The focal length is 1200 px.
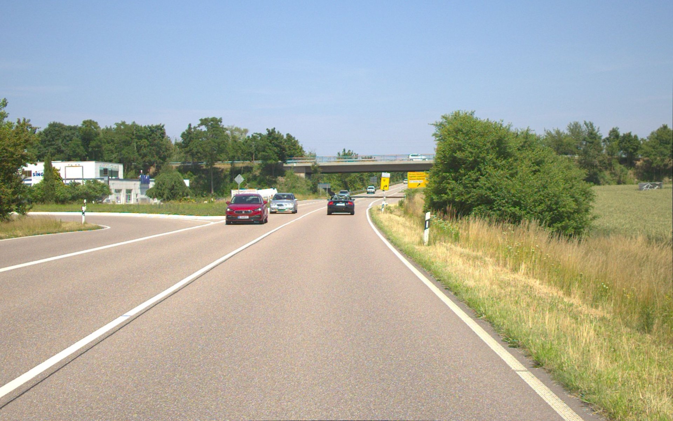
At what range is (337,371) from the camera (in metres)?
10.3

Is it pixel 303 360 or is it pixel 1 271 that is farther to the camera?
pixel 1 271

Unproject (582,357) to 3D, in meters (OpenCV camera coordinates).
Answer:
(2.11, 1.28, 10.19)

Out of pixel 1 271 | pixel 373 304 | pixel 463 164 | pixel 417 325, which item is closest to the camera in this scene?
pixel 417 325

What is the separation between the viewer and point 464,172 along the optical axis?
5518 cm

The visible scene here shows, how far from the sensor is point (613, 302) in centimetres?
1763

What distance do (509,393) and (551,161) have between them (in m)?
48.1

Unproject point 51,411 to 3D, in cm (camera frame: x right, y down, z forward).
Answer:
(-193, 139, 820)

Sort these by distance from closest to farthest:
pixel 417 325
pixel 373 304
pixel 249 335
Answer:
pixel 249 335 → pixel 417 325 → pixel 373 304

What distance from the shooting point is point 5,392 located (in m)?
8.96

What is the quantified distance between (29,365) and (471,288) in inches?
344

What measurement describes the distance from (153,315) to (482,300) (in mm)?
4341

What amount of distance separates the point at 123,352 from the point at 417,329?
3.53m

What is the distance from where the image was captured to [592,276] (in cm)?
1965

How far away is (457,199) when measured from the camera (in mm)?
55347

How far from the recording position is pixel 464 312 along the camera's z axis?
49.3 feet

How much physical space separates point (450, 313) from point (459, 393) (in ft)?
19.5

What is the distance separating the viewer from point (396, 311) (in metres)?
15.1

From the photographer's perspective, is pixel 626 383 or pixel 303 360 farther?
pixel 303 360

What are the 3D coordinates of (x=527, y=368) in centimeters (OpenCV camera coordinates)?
(168, 139, 1040)

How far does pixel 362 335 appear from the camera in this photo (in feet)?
41.4

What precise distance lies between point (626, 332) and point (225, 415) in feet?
23.0

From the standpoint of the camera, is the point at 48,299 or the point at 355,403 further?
the point at 48,299
